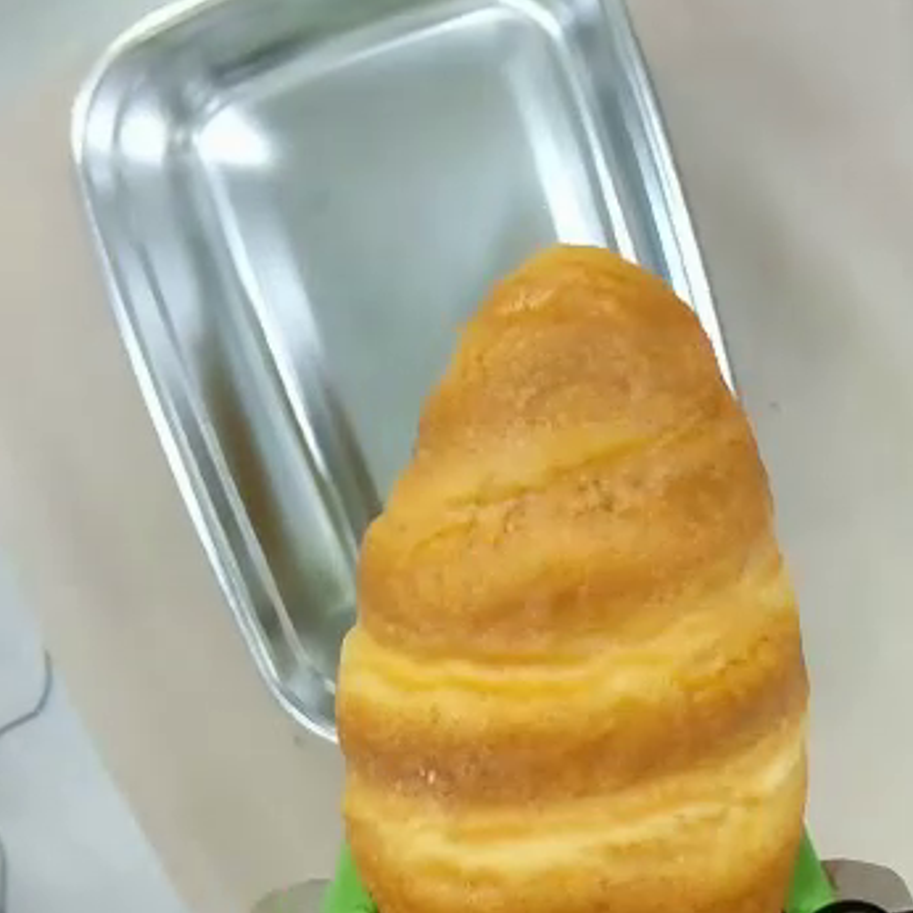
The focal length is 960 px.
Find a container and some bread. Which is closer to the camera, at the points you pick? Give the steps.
Container: pixel (323, 251), depth ≈ 25.2 cm
Bread: pixel (571, 705), depth ≈ 9.7 cm
Depths: 9.7 < 25.2
Closer to the camera: bread
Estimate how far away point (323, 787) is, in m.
0.310
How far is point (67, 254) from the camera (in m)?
0.253
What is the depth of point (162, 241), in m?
0.220
